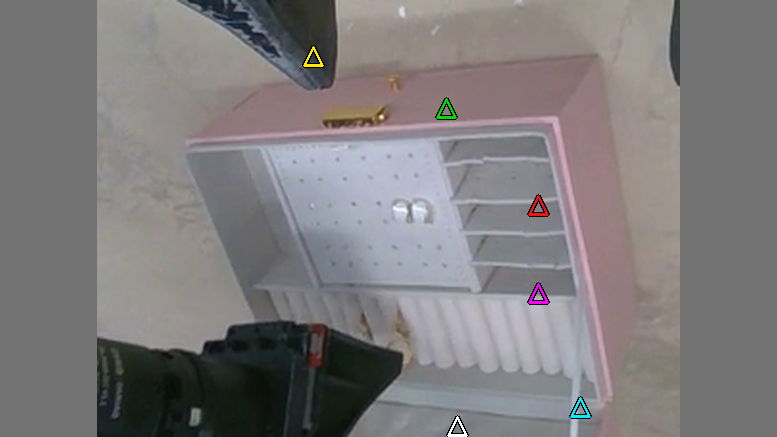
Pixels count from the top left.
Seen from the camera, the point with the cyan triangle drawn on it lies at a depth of 45.4 centimetres.
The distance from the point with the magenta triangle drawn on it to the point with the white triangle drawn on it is 11.1 centimetres.
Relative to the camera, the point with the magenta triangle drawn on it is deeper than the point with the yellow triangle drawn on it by 30.3 centimetres.
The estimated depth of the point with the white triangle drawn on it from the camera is 49.3 centimetres.
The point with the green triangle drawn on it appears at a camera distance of 41.6 centimetres.
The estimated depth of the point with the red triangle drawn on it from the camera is 41.8 centimetres.
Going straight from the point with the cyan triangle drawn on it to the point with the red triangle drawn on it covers 12.2 centimetres.
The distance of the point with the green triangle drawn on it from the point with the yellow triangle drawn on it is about 29.2 centimetres.
